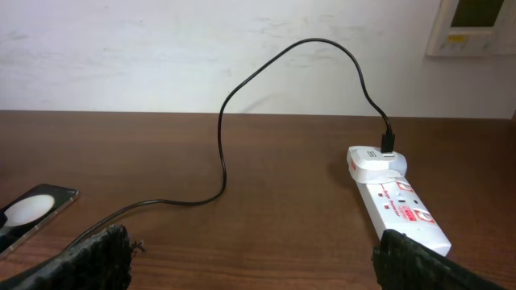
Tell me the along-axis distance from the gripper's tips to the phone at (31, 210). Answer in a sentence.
The gripper's remaining advance to be level with the phone at (31, 210) is 203 millimeters.
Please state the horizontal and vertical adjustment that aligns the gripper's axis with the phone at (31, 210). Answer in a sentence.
Aligning the claw with the phone at (31, 210) in the gripper's own frame takes 300 millimeters to the left and 152 millimeters down.
